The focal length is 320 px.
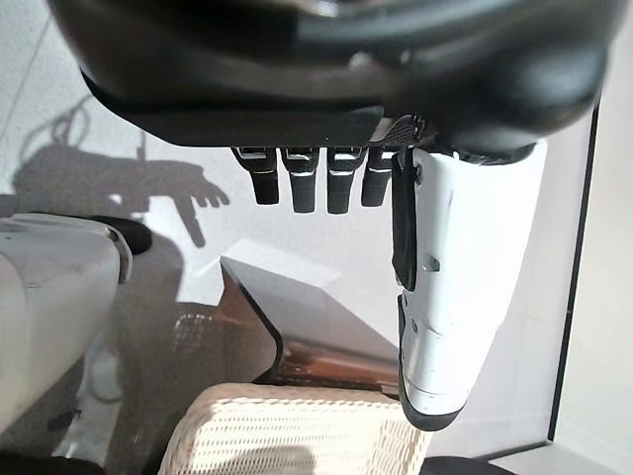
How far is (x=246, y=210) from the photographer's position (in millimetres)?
665

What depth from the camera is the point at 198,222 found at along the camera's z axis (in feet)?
2.029

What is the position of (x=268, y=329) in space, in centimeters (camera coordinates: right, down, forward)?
(-6.9, 12.1, 39.4)

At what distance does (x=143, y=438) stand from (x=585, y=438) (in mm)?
1639

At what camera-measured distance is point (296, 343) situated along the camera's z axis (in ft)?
1.198

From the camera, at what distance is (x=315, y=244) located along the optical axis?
754 millimetres

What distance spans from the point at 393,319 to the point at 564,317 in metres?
1.061

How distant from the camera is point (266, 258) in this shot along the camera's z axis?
694mm

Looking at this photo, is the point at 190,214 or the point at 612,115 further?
the point at 612,115

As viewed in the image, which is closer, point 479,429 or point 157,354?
point 157,354

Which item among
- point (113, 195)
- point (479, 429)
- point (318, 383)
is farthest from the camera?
point (479, 429)

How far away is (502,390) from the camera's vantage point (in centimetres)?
120.6

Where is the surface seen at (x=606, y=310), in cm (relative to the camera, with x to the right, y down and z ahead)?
(117.4, 32.9, 131.9)

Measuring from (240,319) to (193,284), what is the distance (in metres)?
0.124

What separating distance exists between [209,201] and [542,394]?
5.174ft

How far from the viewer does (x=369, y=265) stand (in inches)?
33.24

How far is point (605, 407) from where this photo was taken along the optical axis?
125.8cm

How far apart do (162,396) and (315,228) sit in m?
0.452

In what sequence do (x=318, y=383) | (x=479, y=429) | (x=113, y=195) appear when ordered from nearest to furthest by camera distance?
(x=318, y=383) → (x=113, y=195) → (x=479, y=429)

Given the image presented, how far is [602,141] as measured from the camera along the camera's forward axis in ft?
4.721

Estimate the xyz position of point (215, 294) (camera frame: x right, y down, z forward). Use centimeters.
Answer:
(-22.1, 12.7, 64.4)

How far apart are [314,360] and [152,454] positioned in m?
0.481

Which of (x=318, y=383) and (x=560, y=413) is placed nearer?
(x=318, y=383)
